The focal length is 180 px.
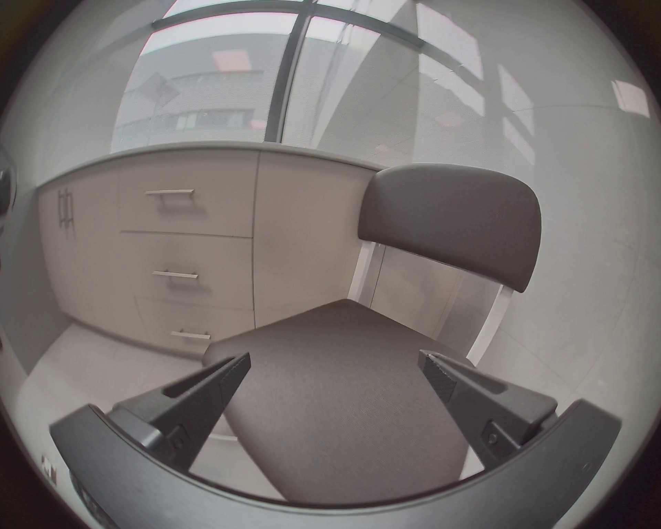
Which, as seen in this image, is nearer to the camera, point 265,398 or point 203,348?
point 265,398

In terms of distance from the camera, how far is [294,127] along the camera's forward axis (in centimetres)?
73.1

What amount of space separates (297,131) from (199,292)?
824 mm

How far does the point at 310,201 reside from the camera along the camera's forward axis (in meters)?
0.435

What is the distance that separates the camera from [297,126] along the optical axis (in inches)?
28.86

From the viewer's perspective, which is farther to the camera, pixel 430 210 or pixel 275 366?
pixel 430 210

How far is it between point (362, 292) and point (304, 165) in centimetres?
40.7

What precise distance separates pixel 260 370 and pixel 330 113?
1.063m

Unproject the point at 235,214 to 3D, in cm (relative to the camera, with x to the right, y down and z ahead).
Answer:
(-23.9, -12.9, 40.4)

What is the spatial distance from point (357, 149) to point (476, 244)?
806mm

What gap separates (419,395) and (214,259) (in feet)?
1.758

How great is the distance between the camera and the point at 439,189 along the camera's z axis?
30.4 cm

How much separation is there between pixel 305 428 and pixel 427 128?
1.306 meters

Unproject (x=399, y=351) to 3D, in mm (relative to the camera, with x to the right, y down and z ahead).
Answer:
(124, 155, 289)

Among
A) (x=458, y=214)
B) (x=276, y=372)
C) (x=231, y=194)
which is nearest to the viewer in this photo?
(x=276, y=372)

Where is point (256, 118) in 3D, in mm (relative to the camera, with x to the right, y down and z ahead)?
(-354, -702, 659)

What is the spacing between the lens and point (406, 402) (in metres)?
0.187

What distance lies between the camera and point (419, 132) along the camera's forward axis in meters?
0.861

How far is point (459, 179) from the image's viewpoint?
0.911 feet

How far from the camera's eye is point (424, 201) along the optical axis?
32.7 cm

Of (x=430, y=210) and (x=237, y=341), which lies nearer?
(x=237, y=341)

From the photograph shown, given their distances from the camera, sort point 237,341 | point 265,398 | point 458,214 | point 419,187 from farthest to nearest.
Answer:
point 419,187 > point 458,214 > point 237,341 > point 265,398

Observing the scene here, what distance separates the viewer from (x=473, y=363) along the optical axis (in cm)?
28.4
